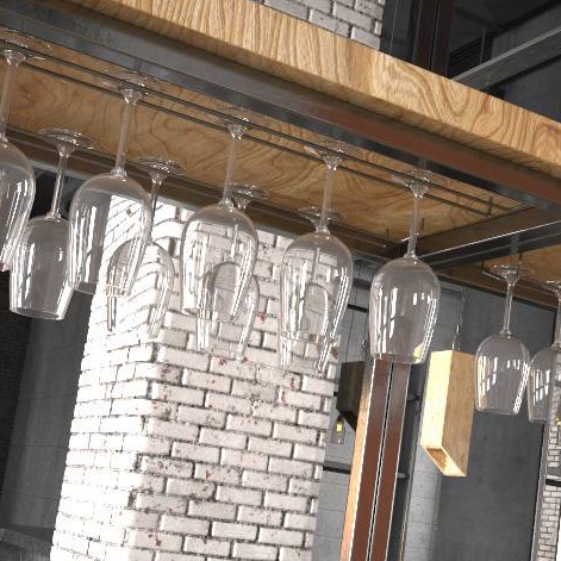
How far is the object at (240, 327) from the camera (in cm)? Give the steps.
Opposite edges: (259, 187), (216, 356)
Actual size ≈ 27.9 cm
Size in the image = √((259 - 216)² + (356 - 187)²) = 174 px
Focal length ≈ 1060 px
Distance from the camera = focal length · actual size / size in the image = 1060 · 27.9 / 174 = 170.0 cm
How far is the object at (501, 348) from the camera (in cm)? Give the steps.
Opposite edges: (505, 264), (499, 414)
Actual size ≈ 27.9 cm
Size in the image = √((505 - 499)² + (414 - 264)²) = 150 px
Distance from the camera = focal length · actual size / size in the image = 1060 · 27.9 / 150 = 197.2 cm
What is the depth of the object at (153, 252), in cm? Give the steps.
Opposite edges: (153, 156), (110, 332)
Actual size ≈ 27.7 cm
Size in the image = √((153 - 110)² + (332 - 156)²) = 181 px
Distance from the camera = focal length · actual size / size in the image = 1060 · 27.7 / 181 = 162.2 cm
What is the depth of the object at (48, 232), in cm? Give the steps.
Opposite edges: (62, 129), (36, 317)
Actual size ≈ 27.9 cm
Size in the image = √((62 - 36)² + (317 - 129)²) = 190 px
Distance from the camera = focal length · actual size / size in the image = 1060 · 27.9 / 190 = 155.7 cm
